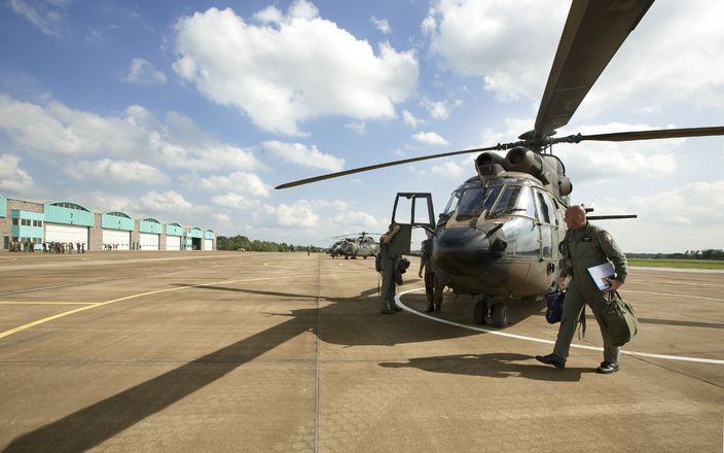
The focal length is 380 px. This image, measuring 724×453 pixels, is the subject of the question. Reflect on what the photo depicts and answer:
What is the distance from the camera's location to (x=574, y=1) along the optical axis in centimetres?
337

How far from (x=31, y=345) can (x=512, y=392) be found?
6257mm

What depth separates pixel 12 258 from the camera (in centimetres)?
3222

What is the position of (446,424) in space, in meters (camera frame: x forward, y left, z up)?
(3.02, -0.67, -1.57)

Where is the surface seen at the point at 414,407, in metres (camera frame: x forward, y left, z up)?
(3.36, -0.47, -1.60)

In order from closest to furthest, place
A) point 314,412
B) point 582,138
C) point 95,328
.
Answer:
point 314,412
point 95,328
point 582,138

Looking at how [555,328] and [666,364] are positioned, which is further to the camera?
[555,328]

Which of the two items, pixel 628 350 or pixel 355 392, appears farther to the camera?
pixel 628 350

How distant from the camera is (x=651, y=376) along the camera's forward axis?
4.27m

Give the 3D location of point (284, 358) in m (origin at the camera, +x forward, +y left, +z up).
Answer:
(4.76, 0.97, -1.66)

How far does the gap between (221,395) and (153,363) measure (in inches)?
59.0

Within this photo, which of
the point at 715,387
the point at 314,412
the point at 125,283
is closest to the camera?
the point at 314,412

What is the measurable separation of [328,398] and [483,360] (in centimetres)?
227

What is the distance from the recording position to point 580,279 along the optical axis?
15.7ft

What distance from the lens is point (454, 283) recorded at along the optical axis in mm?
6312

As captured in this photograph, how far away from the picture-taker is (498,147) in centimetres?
907

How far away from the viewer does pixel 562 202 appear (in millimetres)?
9531

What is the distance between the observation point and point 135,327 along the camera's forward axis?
253 inches

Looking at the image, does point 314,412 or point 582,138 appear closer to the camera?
point 314,412

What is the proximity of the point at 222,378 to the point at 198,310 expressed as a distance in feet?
15.4

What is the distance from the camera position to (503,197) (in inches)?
277

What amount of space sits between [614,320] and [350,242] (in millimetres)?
39294

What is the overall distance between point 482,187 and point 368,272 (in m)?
15.6
